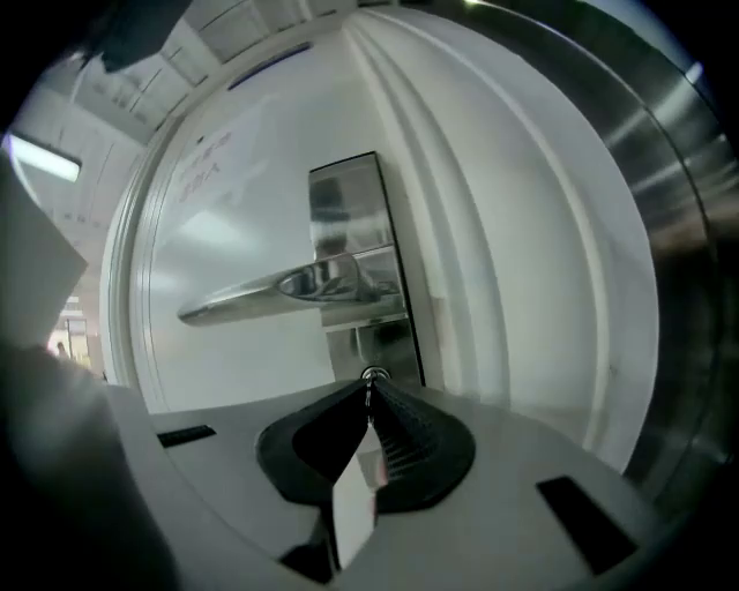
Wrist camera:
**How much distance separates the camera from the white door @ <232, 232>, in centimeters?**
16.8

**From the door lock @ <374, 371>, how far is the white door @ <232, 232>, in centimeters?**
21.5

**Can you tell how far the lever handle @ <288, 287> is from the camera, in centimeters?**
7.4

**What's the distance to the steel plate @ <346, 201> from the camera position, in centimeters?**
13.9

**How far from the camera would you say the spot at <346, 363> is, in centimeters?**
12.8

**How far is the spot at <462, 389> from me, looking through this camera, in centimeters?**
9.6

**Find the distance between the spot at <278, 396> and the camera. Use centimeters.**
14.1

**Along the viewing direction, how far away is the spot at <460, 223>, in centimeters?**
9.5

